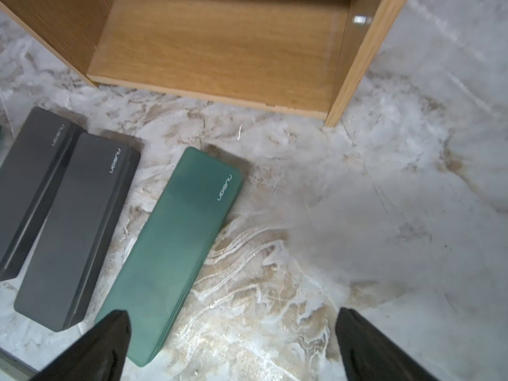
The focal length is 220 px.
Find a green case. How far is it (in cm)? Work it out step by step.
Location: (176, 244)
Edges: (136, 240), (198, 273)
Apparent size = √((198 - 136)² + (273 - 240)²) = 70 px
True size ≈ 7.2 cm
Distance = focal length · true size / apparent size = 220 · 7.2 / 70 = 22.6 cm
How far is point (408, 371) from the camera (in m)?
0.062
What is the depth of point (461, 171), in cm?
21.2
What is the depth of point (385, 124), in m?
0.232
